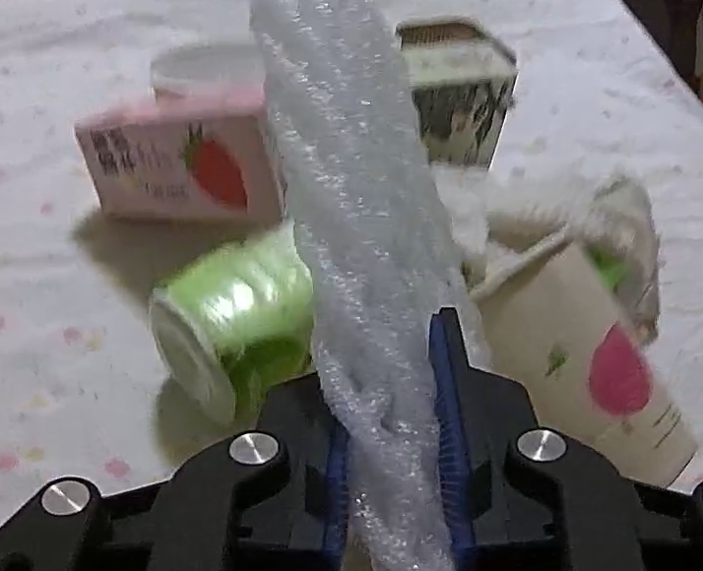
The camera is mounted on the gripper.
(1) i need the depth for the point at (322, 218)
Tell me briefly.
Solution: 0.108m from the camera.
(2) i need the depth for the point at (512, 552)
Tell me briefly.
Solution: 0.067m from the camera.
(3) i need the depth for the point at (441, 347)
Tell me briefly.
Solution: 0.101m from the camera.
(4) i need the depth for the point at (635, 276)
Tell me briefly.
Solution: 0.253m from the camera.
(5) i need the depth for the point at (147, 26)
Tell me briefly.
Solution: 0.423m from the camera.
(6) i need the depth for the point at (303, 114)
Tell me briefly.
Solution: 0.116m from the camera.
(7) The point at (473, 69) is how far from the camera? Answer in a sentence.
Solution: It's 0.291m away.
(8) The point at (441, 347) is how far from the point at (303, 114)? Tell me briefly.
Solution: Around 0.053m, point to point.
